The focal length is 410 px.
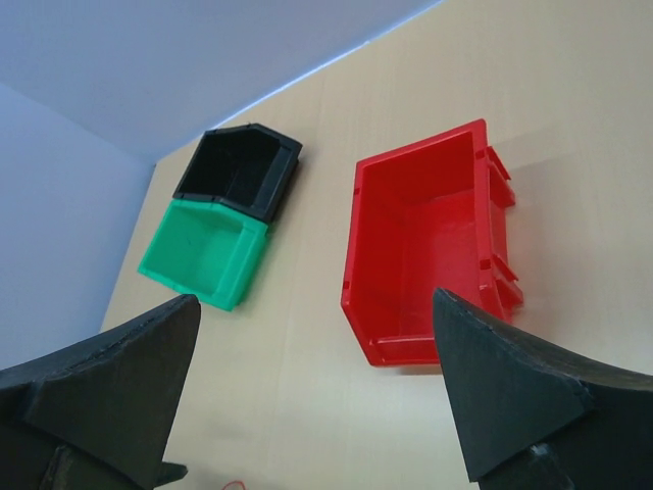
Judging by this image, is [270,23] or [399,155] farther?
[270,23]

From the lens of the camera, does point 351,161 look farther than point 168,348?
Yes

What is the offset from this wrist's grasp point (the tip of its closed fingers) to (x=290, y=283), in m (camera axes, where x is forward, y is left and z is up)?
(0.337, 0.041, -0.023)

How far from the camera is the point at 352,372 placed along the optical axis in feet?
1.254

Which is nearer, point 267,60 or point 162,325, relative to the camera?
point 162,325

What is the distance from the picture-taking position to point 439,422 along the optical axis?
0.315 meters

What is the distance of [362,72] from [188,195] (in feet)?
0.981

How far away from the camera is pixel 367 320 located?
329 millimetres

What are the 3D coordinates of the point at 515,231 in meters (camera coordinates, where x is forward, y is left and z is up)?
(0.337, -0.157, 0.014)

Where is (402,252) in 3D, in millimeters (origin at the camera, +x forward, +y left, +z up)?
(385, -70, -4)

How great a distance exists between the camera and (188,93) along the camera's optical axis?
740 mm

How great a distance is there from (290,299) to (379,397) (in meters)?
0.166

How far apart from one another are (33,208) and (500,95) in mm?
816

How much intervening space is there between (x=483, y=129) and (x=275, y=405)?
332mm

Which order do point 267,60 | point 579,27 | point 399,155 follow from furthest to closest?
point 267,60 → point 579,27 → point 399,155

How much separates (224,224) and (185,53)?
0.314 metres

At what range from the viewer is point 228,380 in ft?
1.601

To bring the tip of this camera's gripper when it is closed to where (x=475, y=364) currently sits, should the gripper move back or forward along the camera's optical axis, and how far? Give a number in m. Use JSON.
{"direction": "back", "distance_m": 0.043}

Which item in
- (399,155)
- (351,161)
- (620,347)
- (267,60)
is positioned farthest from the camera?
(267,60)

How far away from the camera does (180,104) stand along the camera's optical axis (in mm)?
770

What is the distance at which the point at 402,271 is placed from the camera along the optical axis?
0.379 meters

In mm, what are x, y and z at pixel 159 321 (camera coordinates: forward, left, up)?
(114, 48, -21)

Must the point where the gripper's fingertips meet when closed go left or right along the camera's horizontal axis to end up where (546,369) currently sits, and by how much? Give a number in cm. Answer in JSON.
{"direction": "right", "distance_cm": 4.6}

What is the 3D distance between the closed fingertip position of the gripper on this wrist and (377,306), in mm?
199

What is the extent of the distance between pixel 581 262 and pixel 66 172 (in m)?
0.899

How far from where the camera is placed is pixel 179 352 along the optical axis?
5.03 inches

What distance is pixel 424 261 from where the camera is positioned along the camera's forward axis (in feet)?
1.219
